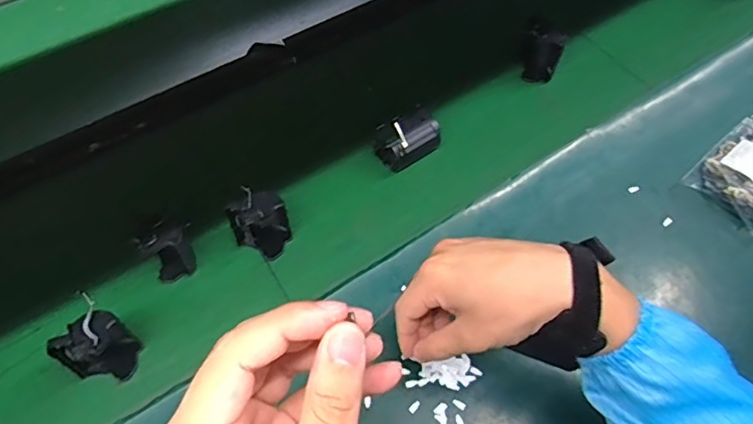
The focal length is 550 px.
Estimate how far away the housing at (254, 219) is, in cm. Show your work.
Edges: (268, 190), (268, 261)
Actual size ≈ 7.0 cm
Size in pixels = 261 − 190 = 71 px
Depth = focal length × actual size ÷ size in pixels = 550 × 7.0 ÷ 71 = 54.2 cm
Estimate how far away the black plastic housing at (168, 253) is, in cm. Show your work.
Edges: (156, 221), (179, 279)
Actual size ≈ 6.0 cm
Size in pixels = √((179 − 156)² + (279 − 221)²) = 62 px
Depth = focal length × actual size ÷ size in pixels = 550 × 6.0 ÷ 62 = 53.2 cm
